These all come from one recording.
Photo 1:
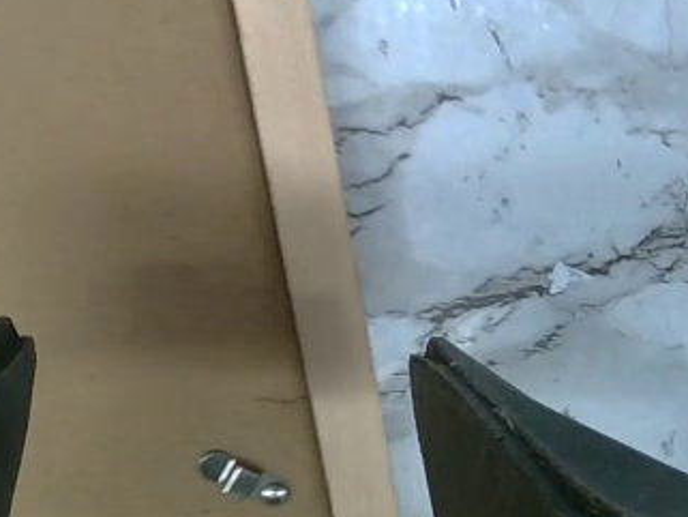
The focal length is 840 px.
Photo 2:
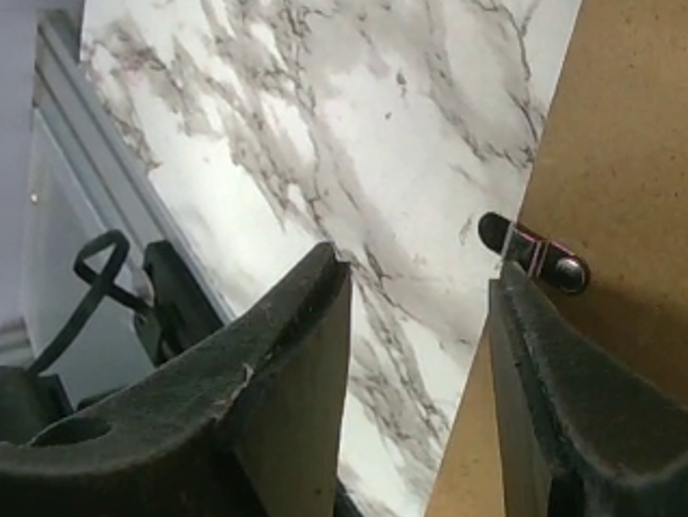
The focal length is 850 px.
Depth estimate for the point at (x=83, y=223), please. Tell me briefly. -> It's roughly 55.7 cm from the lens.
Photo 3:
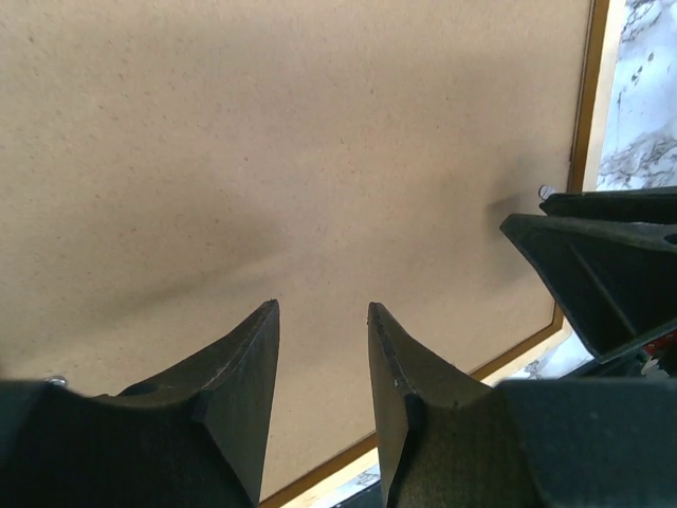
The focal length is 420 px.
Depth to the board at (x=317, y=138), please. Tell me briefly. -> I'd estimate 16.7 cm.
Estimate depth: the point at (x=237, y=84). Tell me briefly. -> Roughly 14.5 cm.
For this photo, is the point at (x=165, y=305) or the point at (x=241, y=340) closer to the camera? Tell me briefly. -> Pretty sure it's the point at (x=241, y=340).
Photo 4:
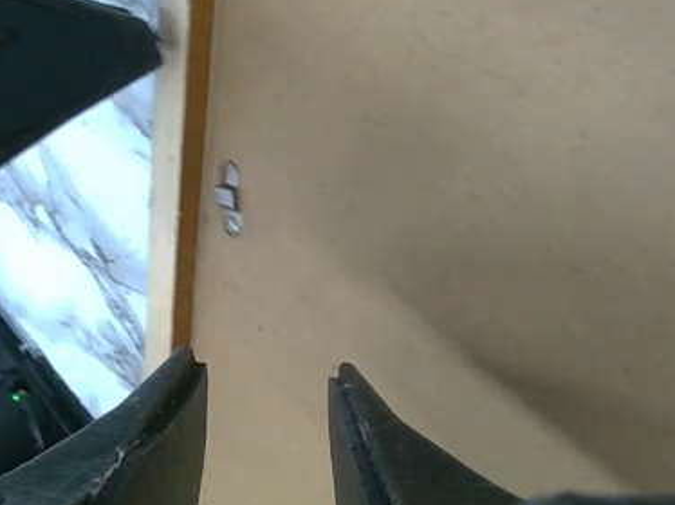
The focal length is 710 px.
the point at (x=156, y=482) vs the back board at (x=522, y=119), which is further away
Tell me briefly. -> The back board at (x=522, y=119) sits farther back.
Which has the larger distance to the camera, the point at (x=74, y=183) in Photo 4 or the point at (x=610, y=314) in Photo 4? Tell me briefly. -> That would be the point at (x=74, y=183) in Photo 4.
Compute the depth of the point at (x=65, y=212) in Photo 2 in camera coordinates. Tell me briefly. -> 58.2 cm from the camera.
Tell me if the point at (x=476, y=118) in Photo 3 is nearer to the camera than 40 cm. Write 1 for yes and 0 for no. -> 1
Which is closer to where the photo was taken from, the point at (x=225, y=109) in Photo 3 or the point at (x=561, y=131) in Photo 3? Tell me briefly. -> The point at (x=225, y=109) in Photo 3 is in front.
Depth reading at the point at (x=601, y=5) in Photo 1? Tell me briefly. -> Depth: 19.2 cm.
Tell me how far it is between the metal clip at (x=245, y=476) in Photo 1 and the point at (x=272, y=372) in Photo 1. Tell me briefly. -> Best guess: 2.7 cm.
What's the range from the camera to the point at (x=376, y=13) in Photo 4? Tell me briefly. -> Its depth is about 15.9 cm.
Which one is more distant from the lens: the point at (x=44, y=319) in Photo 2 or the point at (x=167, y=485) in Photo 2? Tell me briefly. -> The point at (x=44, y=319) in Photo 2 is the more distant one.
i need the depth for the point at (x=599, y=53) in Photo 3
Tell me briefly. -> The camera is 22.1 cm from the point at (x=599, y=53) in Photo 3.
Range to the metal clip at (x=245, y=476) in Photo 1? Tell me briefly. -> It's 19.7 cm away.
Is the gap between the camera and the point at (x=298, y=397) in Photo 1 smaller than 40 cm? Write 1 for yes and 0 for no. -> 1
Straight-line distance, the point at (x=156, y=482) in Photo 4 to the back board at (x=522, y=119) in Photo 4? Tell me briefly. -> 9.4 cm
